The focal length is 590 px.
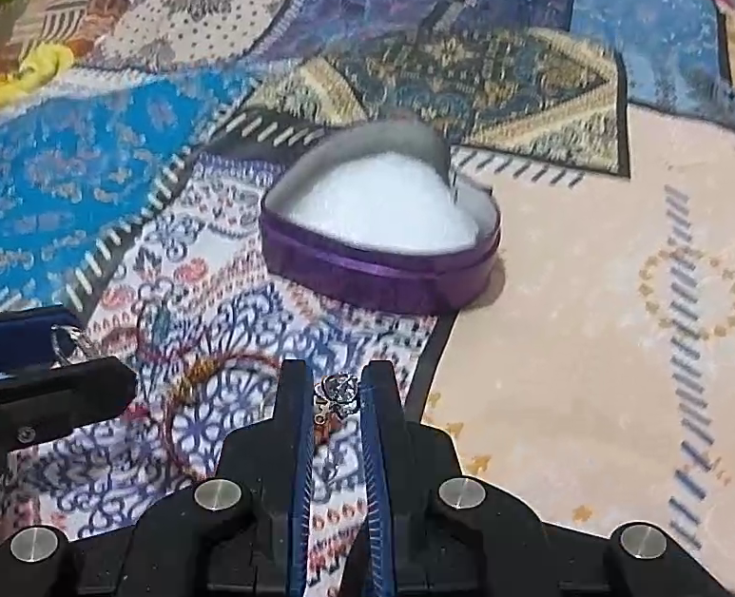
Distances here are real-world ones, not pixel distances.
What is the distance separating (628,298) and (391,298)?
107 millimetres

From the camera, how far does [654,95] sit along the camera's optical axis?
34.5 cm

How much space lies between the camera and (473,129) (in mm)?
329

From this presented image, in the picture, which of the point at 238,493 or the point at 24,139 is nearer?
the point at 238,493

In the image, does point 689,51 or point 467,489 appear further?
point 689,51

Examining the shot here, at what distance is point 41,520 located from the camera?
17.7 cm

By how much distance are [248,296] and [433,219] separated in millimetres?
88

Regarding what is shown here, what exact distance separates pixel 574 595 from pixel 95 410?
0.130 meters

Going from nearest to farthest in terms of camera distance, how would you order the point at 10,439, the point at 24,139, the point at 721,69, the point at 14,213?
the point at 10,439
the point at 14,213
the point at 24,139
the point at 721,69

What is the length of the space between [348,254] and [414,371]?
53 millimetres

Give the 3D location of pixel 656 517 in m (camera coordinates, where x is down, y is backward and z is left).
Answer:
(0.075, -0.171, -0.097)

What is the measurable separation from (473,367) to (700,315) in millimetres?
113

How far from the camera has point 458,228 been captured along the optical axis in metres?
0.255

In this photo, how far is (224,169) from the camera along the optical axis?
0.327m

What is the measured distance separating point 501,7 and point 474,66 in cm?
30.3

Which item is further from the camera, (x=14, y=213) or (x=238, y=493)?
(x=14, y=213)

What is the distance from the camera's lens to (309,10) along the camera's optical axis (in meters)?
0.605

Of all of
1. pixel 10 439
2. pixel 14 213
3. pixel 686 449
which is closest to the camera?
pixel 10 439

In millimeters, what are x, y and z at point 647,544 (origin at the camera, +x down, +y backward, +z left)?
(35, -70, -39)

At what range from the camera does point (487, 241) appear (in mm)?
231

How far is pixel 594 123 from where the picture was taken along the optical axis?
0.330 meters

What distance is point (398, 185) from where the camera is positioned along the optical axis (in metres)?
0.273

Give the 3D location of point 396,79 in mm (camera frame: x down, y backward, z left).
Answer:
(-136, -351, -19)
